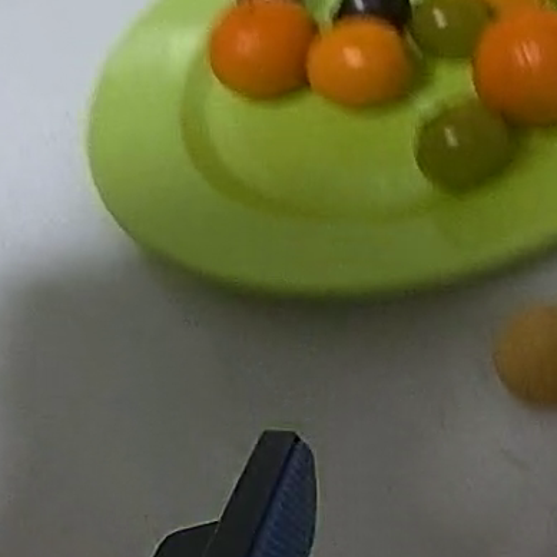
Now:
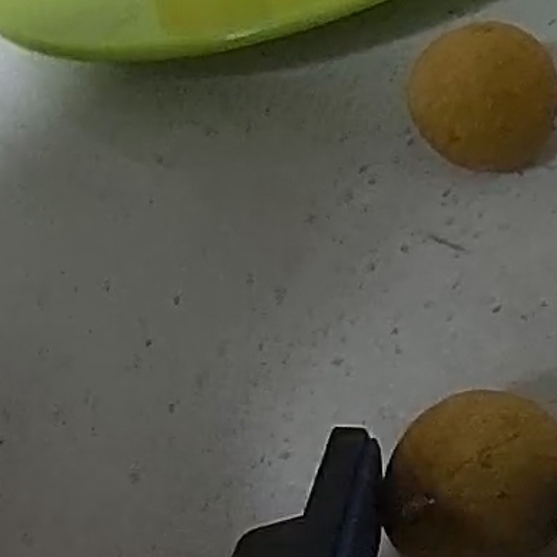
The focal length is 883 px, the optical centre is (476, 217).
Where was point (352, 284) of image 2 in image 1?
[445, 486]
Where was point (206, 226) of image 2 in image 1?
[326, 431]
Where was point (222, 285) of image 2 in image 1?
[342, 479]
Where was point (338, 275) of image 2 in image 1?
[434, 479]
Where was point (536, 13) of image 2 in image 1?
out of view
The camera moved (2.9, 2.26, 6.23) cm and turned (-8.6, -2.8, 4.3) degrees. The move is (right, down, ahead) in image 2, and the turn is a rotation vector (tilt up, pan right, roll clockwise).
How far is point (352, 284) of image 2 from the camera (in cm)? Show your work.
In image 1: (445, 486)
Lens distortion: too large to triangulate
Depth by eye ≈ 15.8 cm
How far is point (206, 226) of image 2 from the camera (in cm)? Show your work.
In image 1: (326, 431)
Lens distortion: too large to triangulate
Depth by eye ≈ 17.2 cm
